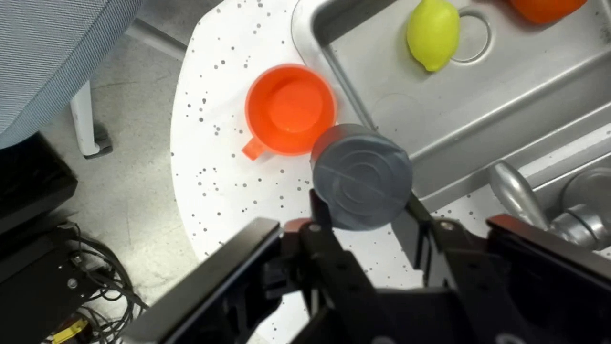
**Question:** Planning a pinch grasp: is the orange mug narrower than the 10 cm finger gap? Reply YES or NO.
**Answer:** YES

**Question:** Depth-wise, which is further back, the orange mug or the metal sink? Reply in plain English.
**Answer:** My answer is the metal sink.

**Question:** Please report the distance between the lens and the yellow lemon. (Unit: centimeters) Reply in plain English.
**Answer:** 26.9 cm from the camera.

**Question:** nearer the camera? the counter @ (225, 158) or the grey cylinder
Reply in plain English.
**Answer:** The grey cylinder is closer to the camera.

